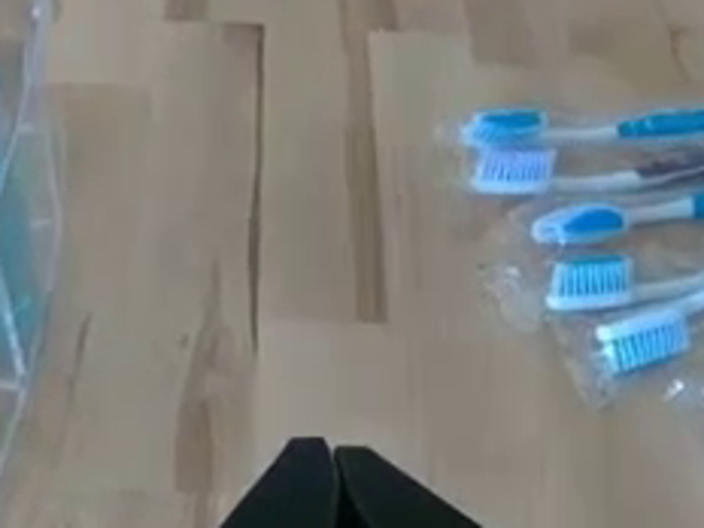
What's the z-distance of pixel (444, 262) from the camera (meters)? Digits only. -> 0.348
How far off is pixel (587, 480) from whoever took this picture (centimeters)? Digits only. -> 30.0
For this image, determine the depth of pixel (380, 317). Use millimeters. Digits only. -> 329
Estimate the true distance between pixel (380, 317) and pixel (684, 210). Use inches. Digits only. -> 4.9
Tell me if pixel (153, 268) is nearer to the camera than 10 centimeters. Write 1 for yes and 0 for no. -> 0
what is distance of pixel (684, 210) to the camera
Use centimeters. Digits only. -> 37.3
